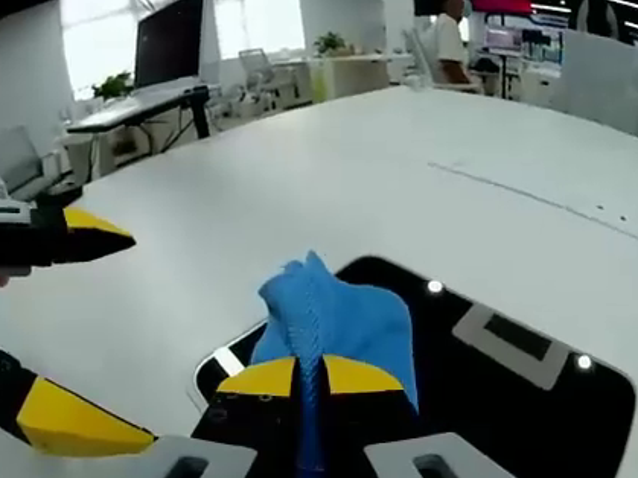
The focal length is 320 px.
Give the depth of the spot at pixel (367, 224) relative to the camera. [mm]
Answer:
Roughly 288 millimeters from the viewpoint.
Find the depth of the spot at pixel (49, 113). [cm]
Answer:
I'd say 259.8 centimeters.
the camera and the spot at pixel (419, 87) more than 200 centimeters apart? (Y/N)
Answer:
N.
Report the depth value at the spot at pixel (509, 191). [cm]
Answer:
About 31.4 centimeters from the camera.
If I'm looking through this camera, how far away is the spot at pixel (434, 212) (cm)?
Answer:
The spot at pixel (434, 212) sits about 29.4 centimeters away.
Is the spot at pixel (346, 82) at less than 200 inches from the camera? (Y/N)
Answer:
Y.
